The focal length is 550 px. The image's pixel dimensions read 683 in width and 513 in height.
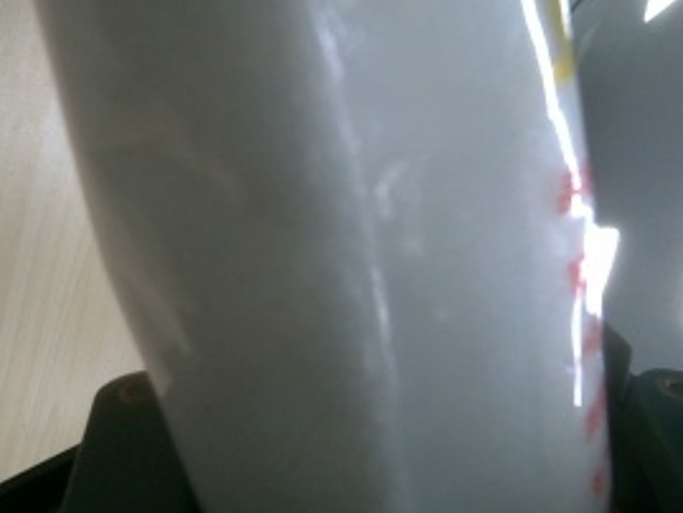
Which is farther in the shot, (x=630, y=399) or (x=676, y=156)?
(x=676, y=156)

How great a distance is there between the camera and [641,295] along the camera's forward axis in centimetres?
269.0

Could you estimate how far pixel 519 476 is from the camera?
0.061m

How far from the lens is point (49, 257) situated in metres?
0.263

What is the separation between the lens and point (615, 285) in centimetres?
272.9

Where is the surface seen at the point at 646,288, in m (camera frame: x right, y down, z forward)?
(1.469, 0.154, 2.690)

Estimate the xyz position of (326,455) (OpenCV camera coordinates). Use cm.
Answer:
(-0.2, 2.1, 5.7)

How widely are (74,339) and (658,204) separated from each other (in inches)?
118.01

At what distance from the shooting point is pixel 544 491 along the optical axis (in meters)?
0.062

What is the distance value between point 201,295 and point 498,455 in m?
0.036

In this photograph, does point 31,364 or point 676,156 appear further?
point 676,156

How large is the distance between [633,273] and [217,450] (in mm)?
3011

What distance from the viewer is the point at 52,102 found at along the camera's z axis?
23.4cm

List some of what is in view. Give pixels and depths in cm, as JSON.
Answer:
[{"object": "bag", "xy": [361, 247], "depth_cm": 5.3}]

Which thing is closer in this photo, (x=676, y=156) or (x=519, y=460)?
(x=519, y=460)

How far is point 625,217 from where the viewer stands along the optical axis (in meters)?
2.771

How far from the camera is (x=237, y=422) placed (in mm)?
58
